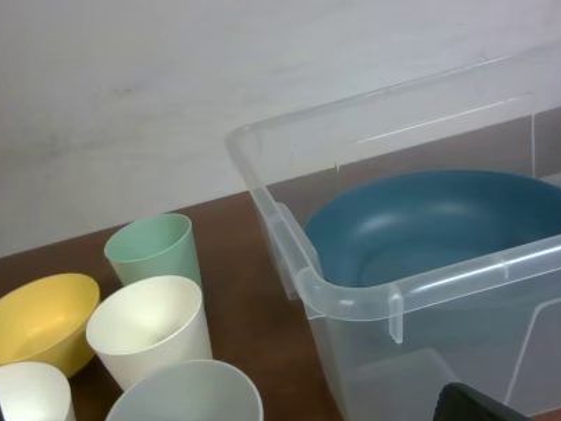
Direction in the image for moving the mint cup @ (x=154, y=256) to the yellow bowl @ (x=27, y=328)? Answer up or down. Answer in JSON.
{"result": "down"}
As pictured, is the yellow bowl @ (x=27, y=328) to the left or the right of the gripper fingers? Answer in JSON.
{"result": "left"}
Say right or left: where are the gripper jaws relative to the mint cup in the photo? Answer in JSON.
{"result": "right"}
